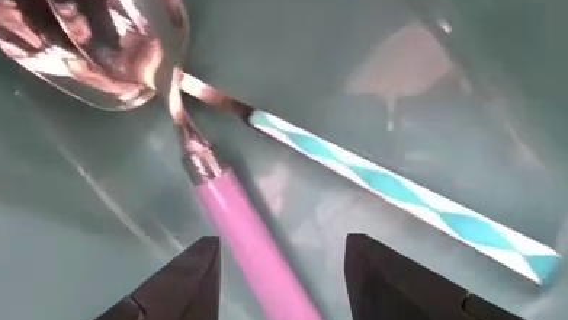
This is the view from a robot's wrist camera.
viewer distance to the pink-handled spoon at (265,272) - 15 centimetres
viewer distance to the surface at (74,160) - 14 centimetres
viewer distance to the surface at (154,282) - 8 centimetres
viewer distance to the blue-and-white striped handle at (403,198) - 14 centimetres
